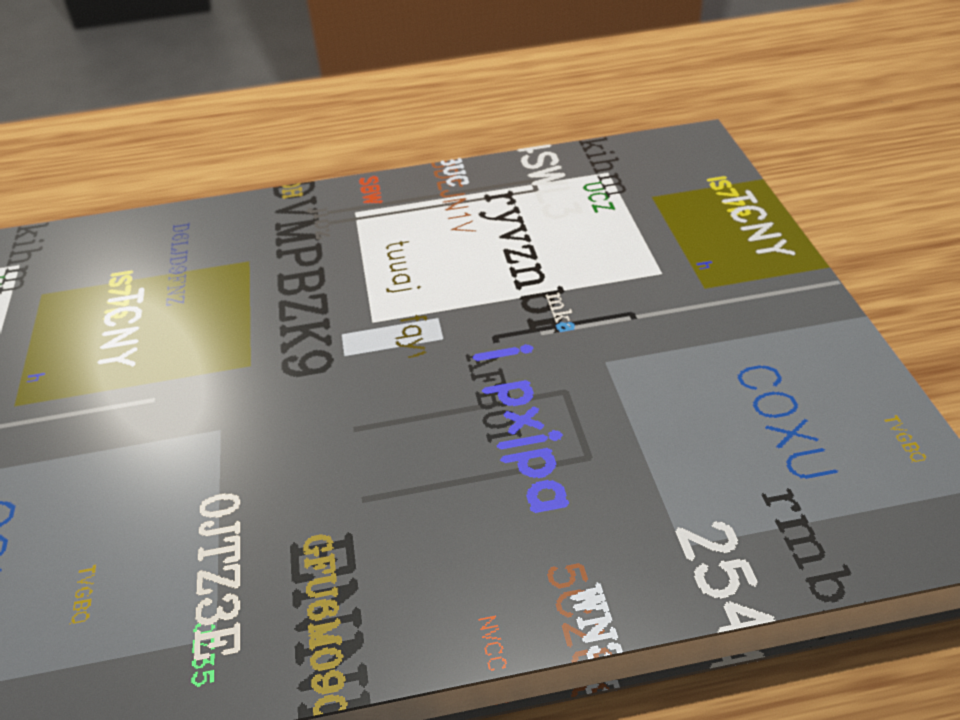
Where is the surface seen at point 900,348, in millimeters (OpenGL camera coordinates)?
(99, 3, -221)

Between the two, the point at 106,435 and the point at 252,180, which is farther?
the point at 252,180

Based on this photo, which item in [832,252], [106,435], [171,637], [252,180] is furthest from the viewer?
[252,180]

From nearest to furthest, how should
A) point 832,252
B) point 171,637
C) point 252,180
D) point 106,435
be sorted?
point 171,637, point 106,435, point 832,252, point 252,180

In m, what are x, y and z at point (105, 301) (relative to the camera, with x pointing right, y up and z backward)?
(-0.091, 0.014, -0.229)

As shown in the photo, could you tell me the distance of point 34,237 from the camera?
25.1 cm

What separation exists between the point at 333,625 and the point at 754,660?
0.241 feet

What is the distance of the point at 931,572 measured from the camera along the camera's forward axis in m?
0.161

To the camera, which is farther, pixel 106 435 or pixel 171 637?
pixel 106 435

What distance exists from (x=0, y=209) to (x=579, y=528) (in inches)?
8.53

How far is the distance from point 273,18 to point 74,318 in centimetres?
177.8

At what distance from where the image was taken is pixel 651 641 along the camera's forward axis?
0.155 m

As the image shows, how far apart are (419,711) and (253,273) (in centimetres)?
12.0

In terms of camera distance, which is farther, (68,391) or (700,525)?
(68,391)

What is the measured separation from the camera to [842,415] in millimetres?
188

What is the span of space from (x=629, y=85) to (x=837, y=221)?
0.315 ft

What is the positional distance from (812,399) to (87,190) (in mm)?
224

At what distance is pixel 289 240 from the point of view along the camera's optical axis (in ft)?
0.797

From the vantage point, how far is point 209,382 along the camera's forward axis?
0.677 feet

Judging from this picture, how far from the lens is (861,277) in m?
0.241

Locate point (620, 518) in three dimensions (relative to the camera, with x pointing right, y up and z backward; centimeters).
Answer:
(2.6, -2.9, -17.3)

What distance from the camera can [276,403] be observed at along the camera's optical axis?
200 millimetres

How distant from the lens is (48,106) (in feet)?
5.371
